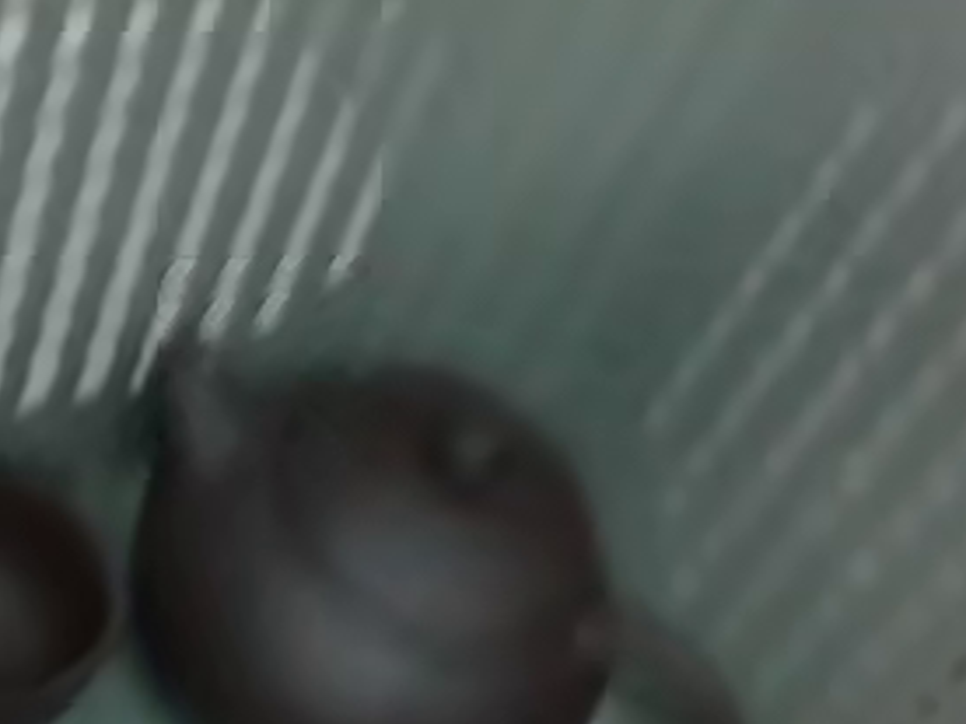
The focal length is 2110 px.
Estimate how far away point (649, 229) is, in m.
0.34
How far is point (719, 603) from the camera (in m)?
0.36
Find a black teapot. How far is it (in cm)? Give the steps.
Position in the image: (379, 613)
Edge pixels: (135, 578), (644, 617)
Apparent span = √((644 - 135)² + (617 - 578)²) = 510 px
True span ≈ 8.4 cm
Distance = focal length · true span / apparent span = 2110 · 8.4 / 510 = 34.8 cm
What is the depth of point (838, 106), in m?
0.31
